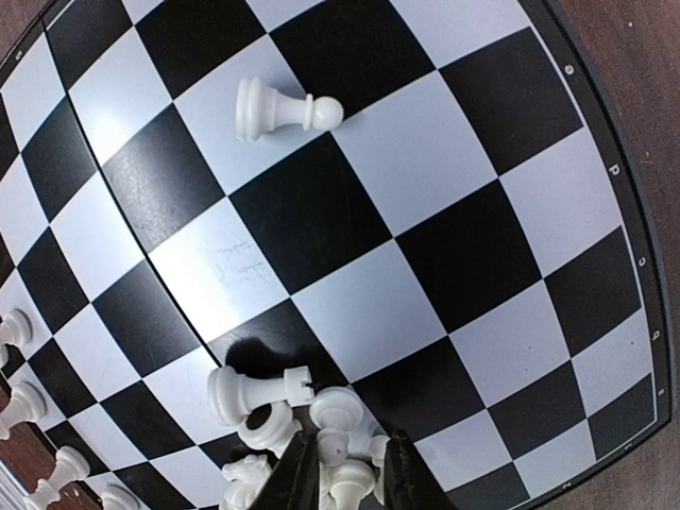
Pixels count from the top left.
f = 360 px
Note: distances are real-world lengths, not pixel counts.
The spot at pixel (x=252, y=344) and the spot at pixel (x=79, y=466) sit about 124 millimeters from each other.
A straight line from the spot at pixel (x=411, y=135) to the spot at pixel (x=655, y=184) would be 100 millimeters long.
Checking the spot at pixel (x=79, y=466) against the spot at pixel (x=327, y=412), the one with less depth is the spot at pixel (x=327, y=412).
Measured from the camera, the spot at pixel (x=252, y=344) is 100 millimeters away.
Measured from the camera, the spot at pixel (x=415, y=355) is 98 millimeters away.
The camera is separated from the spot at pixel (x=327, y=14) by 79 millimeters.
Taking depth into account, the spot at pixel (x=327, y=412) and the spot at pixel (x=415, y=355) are 30 millimeters apart.
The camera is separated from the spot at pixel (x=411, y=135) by 85 millimeters.
